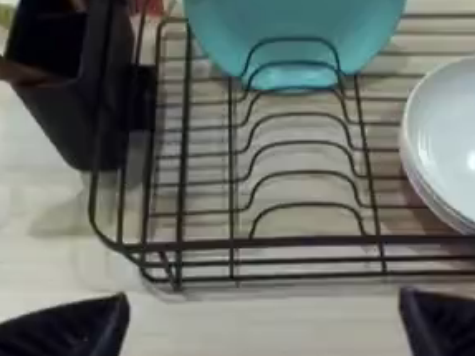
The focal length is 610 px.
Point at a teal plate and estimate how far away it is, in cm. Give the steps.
Position in the image: (290, 9)
Edges: (189, 24), (398, 24)
Size in pixels = 398 - 189 = 209 px
Actual size ≈ 17.0 cm
Distance from the camera = focal length × actual size / size in pixels = 610 × 17.0 / 209 = 49.6 cm
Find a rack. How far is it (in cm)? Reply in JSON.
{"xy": [381, 206], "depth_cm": 47.6}
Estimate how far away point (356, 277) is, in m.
0.449
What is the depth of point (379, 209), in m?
0.477
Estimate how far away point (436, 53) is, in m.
0.558
